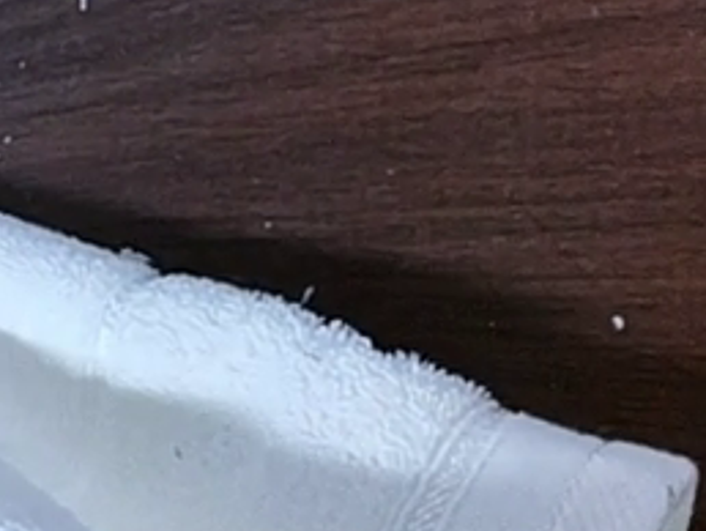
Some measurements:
Measured from the camera, the farther of the spot at (116, 47) and the spot at (316, 455) is the spot at (116, 47).
The z-distance from the camera to the spot at (310, 72) is 0.182 m.
The distance from the camera to the spot at (482, 461) is 0.147 m.
The distance from the spot at (310, 72) to the spot at (15, 138) is 0.081 m.
Seen from the camera, the spot at (15, 138) lies at a depth of 0.215 m.
Judging by eye, the spot at (332, 162) is 0.178 m from the camera.
The segment joining the spot at (332, 162) and the spot at (348, 206) has a length of 0.010 m.
Measured from the camera, the spot at (348, 206) is 0.175 m away.
